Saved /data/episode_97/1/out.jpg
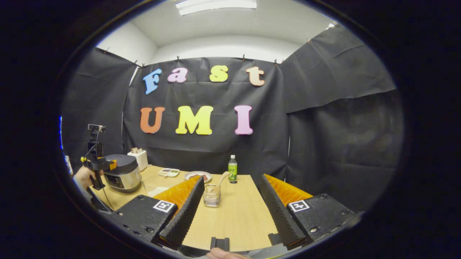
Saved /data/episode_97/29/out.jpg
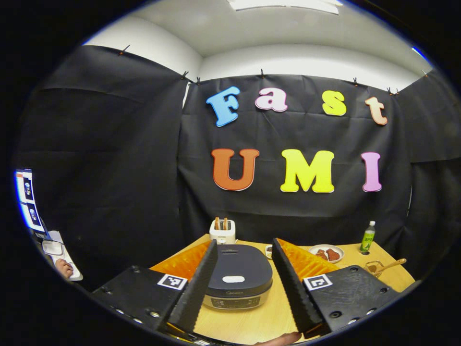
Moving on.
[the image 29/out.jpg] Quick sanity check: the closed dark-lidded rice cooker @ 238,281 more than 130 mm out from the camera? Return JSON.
{"value": true}
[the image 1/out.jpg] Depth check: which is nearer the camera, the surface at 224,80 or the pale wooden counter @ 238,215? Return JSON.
{"value": "pale wooden counter @ 238,215"}
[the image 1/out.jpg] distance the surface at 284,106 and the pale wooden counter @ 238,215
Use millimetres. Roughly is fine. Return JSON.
{"value_mm": 1073}
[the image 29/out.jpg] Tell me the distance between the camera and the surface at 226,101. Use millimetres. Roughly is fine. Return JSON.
{"value_mm": 1014}
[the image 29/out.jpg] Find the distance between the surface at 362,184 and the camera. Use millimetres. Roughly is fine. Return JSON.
{"value_mm": 678}
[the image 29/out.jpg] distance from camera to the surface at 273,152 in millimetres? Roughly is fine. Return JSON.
{"value_mm": 895}
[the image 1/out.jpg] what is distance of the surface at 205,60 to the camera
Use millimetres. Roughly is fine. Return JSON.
{"value_mm": 1073}
